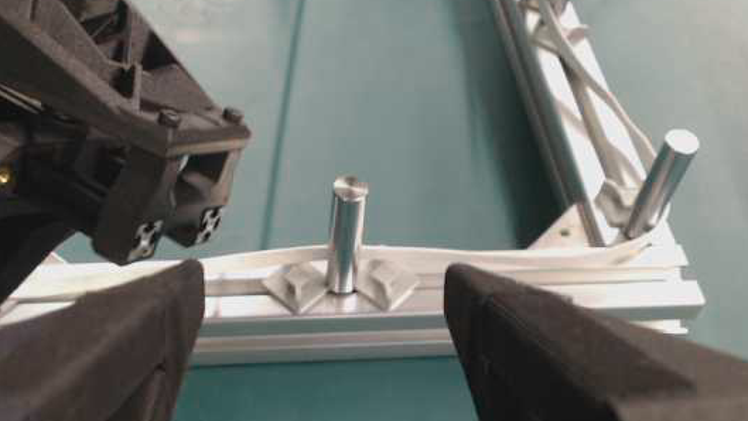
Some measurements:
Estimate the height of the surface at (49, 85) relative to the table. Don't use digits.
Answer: Seven inches.
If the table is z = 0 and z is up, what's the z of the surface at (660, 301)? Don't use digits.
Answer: One inch.
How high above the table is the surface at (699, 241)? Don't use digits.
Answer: Zero inches.
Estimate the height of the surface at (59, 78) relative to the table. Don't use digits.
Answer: Seven inches.
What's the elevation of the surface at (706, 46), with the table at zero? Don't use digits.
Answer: Zero inches.
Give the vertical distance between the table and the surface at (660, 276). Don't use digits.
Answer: One inch.
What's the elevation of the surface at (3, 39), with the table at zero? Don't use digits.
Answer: Seven inches.
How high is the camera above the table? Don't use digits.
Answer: Twelve inches.
